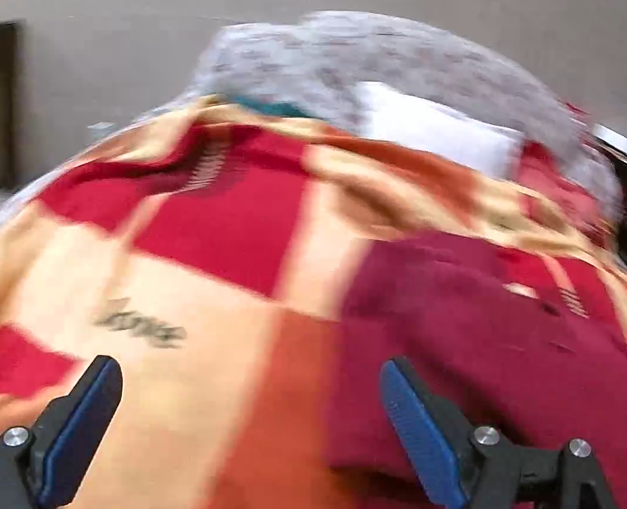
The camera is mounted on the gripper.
The z-distance from the camera to the floral-patterned quilt at pixel x=403, y=56 is 78.6 centimetres.
From where the picture was taken, the spot at pixel x=301, y=422 is about 18.6 centimetres away.
The Euclidean distance from the spot at pixel x=115, y=333 to the floral-patterned quilt at pixel x=403, y=56 measures 87.2 centimetres.
